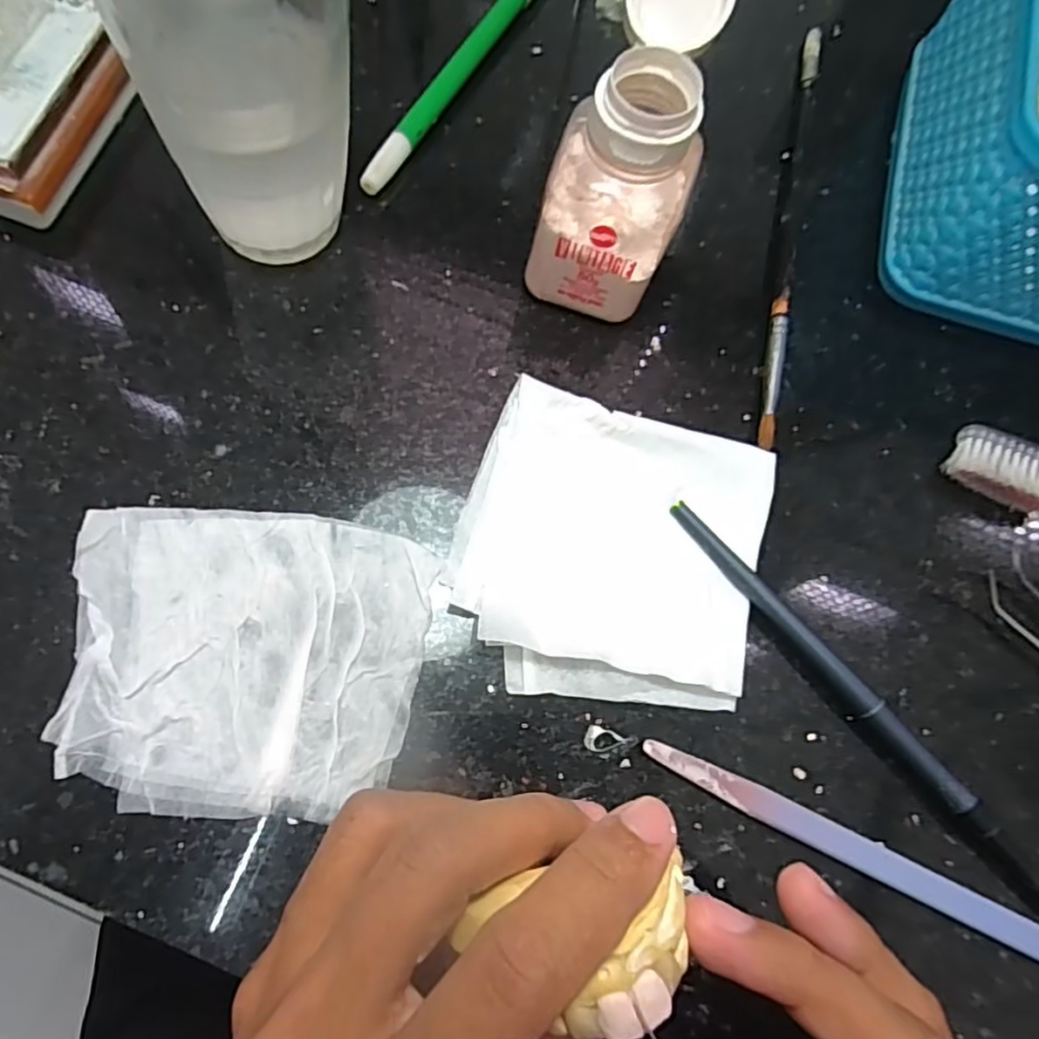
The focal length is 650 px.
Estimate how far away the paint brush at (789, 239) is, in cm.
24.1
